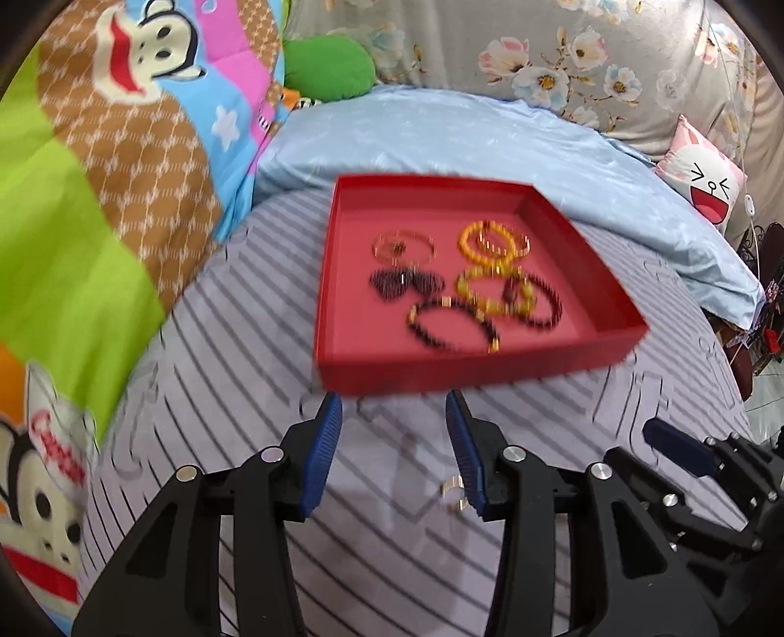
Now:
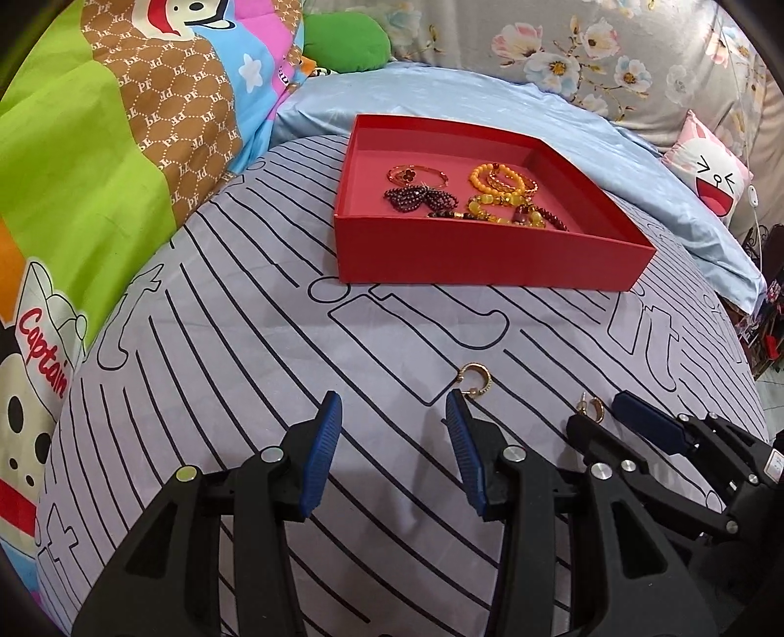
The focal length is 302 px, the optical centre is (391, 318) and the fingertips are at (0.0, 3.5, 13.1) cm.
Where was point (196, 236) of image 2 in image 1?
[185, 335]
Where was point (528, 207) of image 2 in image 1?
[519, 278]
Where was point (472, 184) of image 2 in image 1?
[461, 251]
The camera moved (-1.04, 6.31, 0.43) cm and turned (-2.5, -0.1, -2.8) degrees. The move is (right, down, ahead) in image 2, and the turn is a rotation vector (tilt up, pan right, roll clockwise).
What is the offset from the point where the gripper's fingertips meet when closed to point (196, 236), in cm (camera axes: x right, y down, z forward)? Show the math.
Same point in image 1: (185, 335)
Lens distortion: too large to triangulate
Depth by eye ≈ 20.6 cm
Right of the camera ≈ -16.2 cm
Down from the camera ≈ -6.8 cm
From the fingertips = (right, down, depth) - fingertips = (-16.2, -6.8, 20.6) - (0.0, 3.5, 13.1) = (-16.2, -10.3, 7.5) cm
Is that point where the fingertips would close? no
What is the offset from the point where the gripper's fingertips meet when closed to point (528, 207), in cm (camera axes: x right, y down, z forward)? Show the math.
Same point in image 1: (519, 278)
Lens distortion: too large to triangulate
Depth by eye ≈ 25.5 cm
Right of the camera ≈ 13.1 cm
Down from the camera ≈ -10.7 cm
From the fingertips = (right, down, depth) - fingertips = (13.1, -10.7, 25.5) - (0.0, 3.5, 13.1) = (13.1, -14.2, 12.4) cm
Is that point where the fingertips would close? no
